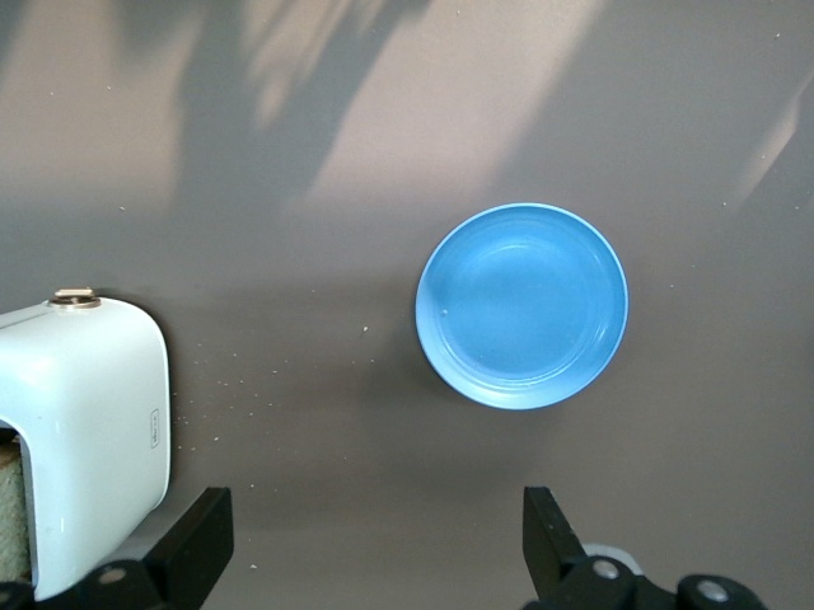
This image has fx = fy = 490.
Question: To measure how far the white toaster is from the gripper, holding the tape's zero end at the gripper, which way would the tape run as seen from the camera, left or right?
[A] left
[B] right
Answer: A

Question: If the robot turned its wrist camera as little as possible so that the white toaster just slipped out of view, would it turn right or left?
[A] left
[B] right
Answer: B

